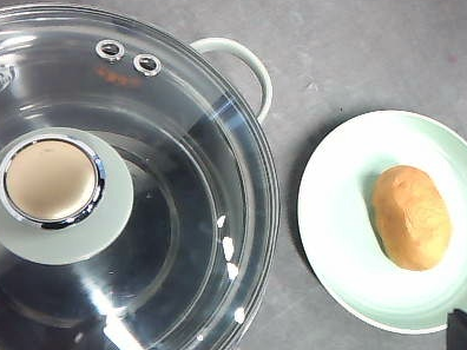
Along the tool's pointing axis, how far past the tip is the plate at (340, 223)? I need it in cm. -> roughly 35.0 centimeters
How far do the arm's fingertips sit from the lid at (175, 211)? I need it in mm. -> roughly 307 millimeters
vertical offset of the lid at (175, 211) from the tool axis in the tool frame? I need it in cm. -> down by 8.4 centimeters
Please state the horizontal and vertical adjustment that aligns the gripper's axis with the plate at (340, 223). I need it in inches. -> right by 2.2 inches and down by 4.8 inches
